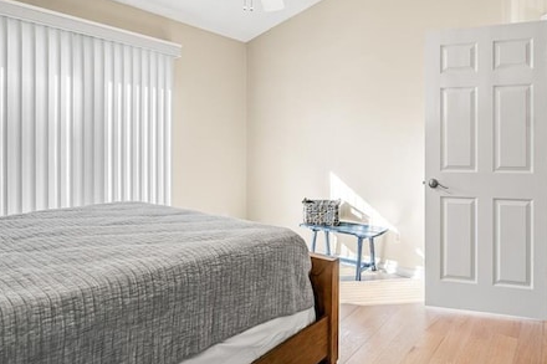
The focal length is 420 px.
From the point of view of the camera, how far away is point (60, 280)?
1.35m

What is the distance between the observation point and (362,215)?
4.11 meters

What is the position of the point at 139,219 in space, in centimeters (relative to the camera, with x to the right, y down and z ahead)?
(-69, 19, 232)

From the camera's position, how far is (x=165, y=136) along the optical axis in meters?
4.08

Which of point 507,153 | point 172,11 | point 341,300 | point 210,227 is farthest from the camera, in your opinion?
point 172,11

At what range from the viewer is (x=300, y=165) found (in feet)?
14.9

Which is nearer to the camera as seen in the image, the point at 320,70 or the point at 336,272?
the point at 336,272

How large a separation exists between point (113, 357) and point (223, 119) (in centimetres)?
354

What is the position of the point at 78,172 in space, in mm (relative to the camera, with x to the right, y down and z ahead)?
(-1486, -87, 3430)

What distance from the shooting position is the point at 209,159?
4542mm

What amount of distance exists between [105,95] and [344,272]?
2.62m

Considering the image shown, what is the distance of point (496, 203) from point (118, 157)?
3.03 metres

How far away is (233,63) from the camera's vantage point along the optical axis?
4726 millimetres

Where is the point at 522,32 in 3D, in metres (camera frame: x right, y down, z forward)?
(1.70, -1.01, 2.62)

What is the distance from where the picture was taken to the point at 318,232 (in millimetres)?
4608

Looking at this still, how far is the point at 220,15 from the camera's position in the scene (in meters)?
4.14

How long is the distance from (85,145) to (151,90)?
2.58ft

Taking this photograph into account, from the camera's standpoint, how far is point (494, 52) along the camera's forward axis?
2.71m

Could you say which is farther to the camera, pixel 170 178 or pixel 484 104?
pixel 170 178

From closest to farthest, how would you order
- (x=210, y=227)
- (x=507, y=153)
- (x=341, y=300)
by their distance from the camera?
(x=210, y=227), (x=507, y=153), (x=341, y=300)

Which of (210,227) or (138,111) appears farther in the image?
(138,111)

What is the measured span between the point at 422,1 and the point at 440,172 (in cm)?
167

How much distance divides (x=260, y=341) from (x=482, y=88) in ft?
7.32
